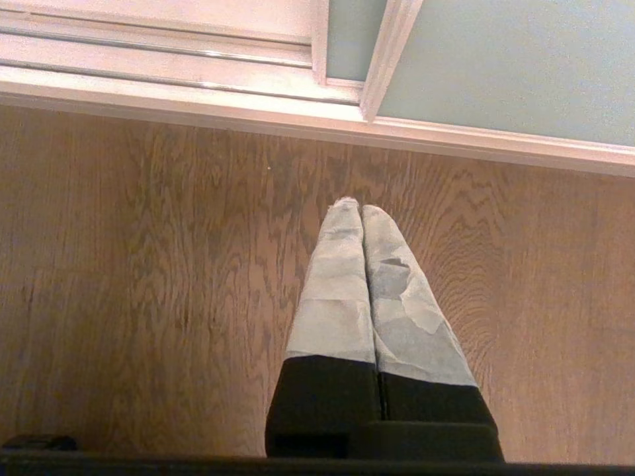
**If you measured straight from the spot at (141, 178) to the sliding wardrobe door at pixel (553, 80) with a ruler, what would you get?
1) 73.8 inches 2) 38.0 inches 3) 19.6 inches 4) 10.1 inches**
3

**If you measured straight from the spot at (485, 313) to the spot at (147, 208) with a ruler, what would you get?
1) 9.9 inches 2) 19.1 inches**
2

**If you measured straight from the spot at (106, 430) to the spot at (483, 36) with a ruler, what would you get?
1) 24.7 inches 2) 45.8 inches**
1

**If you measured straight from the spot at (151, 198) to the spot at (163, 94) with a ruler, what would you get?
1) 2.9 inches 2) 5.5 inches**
2

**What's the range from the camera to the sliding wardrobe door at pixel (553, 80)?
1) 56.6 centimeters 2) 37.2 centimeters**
2

